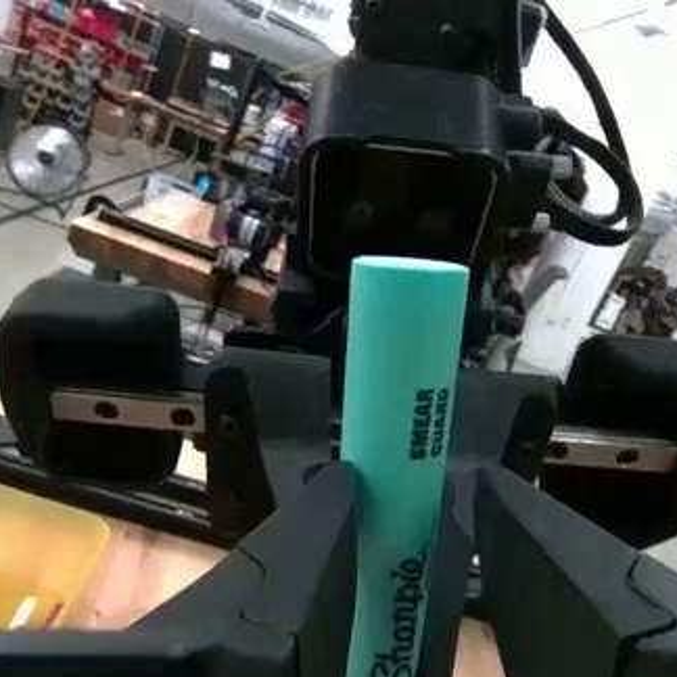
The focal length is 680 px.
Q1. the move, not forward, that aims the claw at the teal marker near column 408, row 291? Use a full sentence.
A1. The gripper is lined up with the teal marker near column 408, row 291 once it moves 4 mm to the left and 34 mm up.

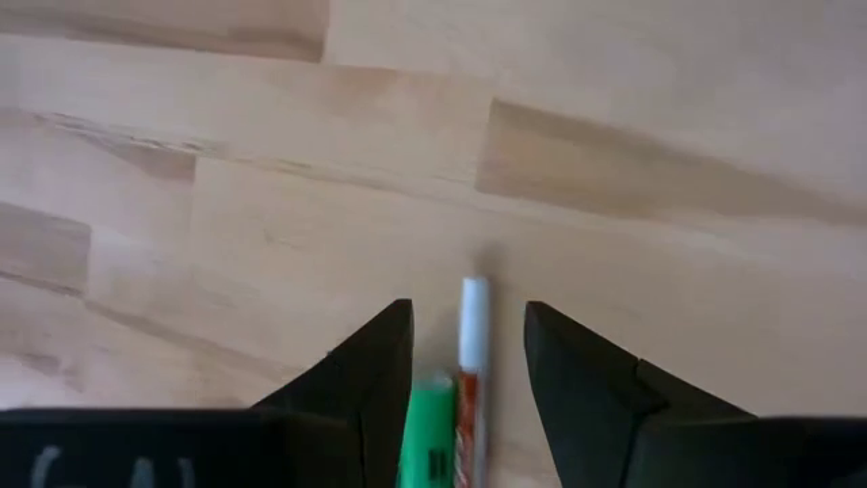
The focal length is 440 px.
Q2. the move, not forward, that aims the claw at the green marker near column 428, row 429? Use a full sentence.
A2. The gripper is lined up with the green marker near column 428, row 429 once it moves 13 mm to the left and 54 mm down.

